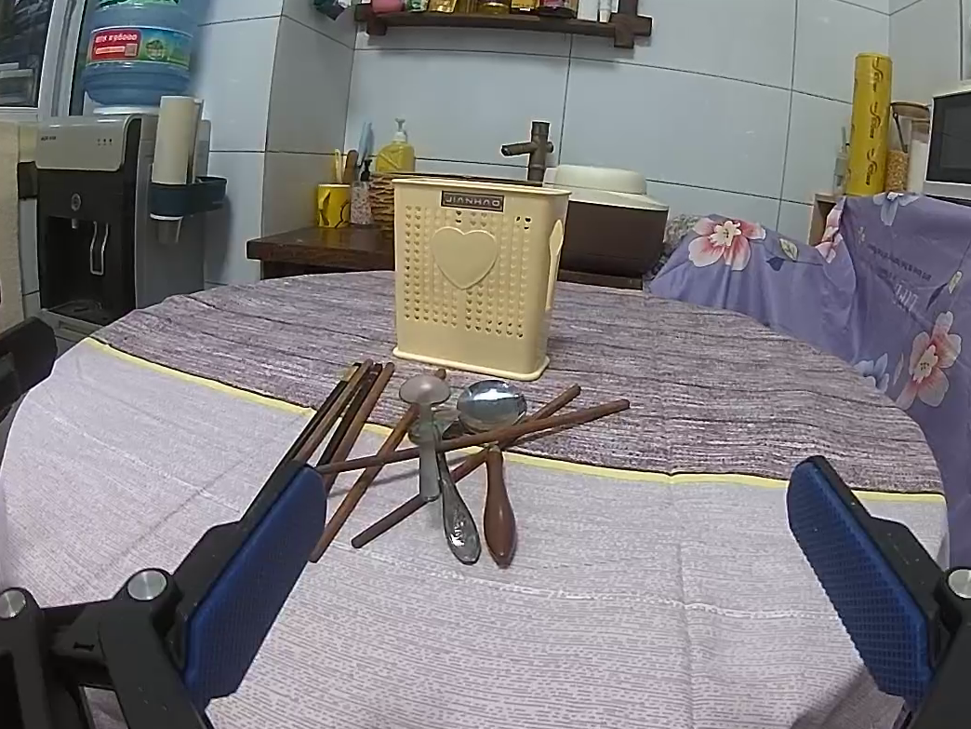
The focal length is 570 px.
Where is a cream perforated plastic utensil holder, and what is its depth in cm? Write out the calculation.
Pixel: (473, 247)
Endpoints: (396, 266), (555, 286)
Apparent span = √((555 - 396)² + (286 - 266)²) = 160 px
True span ≈ 13.6 cm
Depth = focal length × true span / apparent span = 570 × 13.6 / 160 = 48.5 cm
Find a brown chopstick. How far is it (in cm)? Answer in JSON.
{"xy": [469, 465], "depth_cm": 31.9}
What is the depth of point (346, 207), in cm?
133.9
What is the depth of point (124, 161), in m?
0.80
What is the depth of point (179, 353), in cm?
42.4
